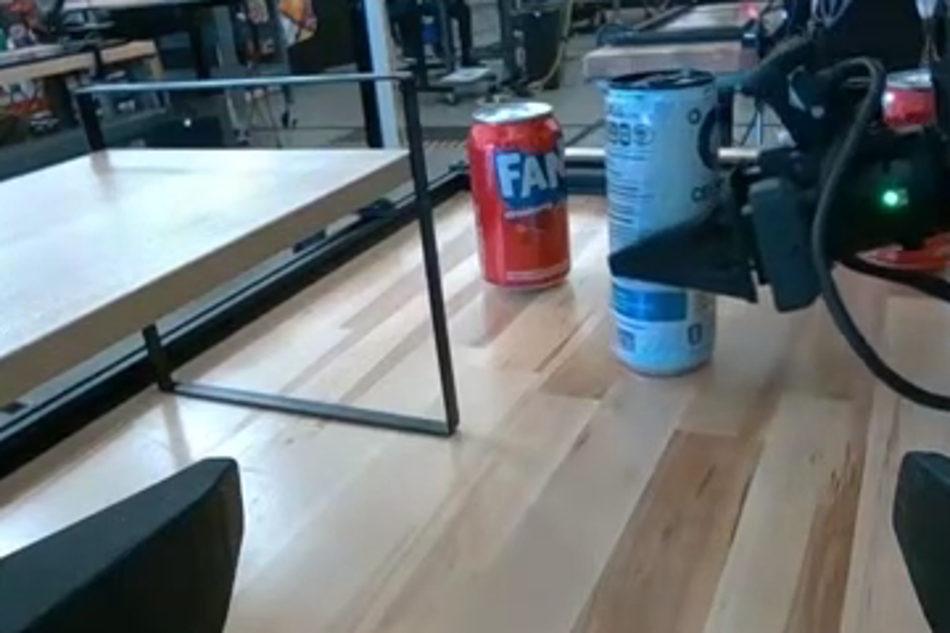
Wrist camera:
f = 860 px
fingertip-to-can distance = 0.354 meters
